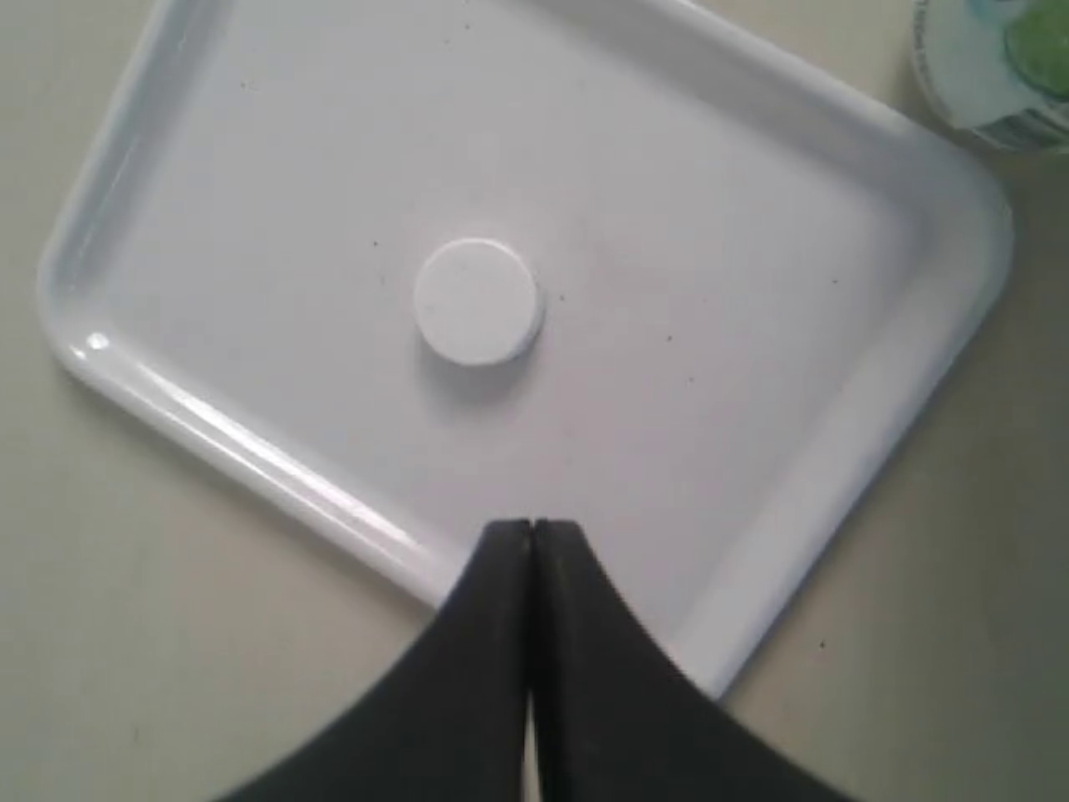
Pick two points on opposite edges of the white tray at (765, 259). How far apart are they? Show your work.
Actual size ≈ 27.0 cm
Opposite edges: (129, 66), (874, 473)
Apparent size = √((874 − 129)² + (473 − 66)²) = 849 px
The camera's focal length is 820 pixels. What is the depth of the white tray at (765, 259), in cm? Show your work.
Distance = focal length × actual size ÷ apparent size = 820 × 27.0 ÷ 849 = 26.1 cm
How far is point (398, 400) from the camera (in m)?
0.268
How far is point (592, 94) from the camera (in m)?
0.250
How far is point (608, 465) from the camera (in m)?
0.258
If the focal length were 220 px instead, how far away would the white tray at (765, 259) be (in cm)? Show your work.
Distance = focal length × actual size ÷ apparent size = 220 × 27.0 ÷ 849 = 7.0 cm
